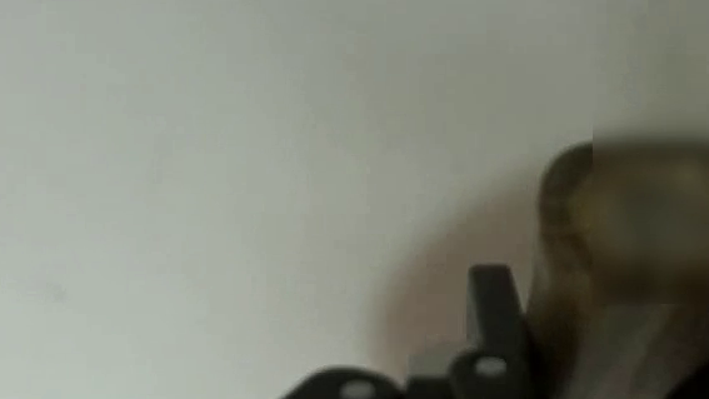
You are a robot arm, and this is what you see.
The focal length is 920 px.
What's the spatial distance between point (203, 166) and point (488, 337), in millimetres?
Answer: 131 mm
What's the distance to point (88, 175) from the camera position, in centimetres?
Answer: 24.5 cm
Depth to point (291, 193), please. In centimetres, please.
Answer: 26.1 cm
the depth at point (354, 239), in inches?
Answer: 11.0 in
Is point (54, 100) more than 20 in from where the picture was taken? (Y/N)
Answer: N
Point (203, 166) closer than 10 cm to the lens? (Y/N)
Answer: N
